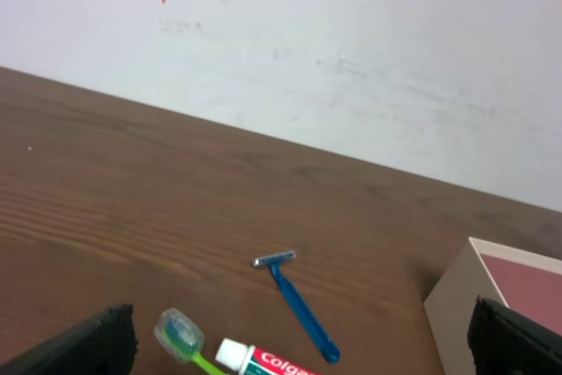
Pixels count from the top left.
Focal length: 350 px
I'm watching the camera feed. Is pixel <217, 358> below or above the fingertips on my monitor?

below

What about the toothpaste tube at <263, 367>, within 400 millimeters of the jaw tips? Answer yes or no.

yes

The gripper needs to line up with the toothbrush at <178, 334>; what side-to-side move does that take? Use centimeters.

left 8.1 centimeters

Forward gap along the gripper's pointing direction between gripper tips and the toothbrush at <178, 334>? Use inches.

4.2 inches

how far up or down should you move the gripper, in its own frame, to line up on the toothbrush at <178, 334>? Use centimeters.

down 12.4 centimeters

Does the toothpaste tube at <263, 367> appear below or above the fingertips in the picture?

below

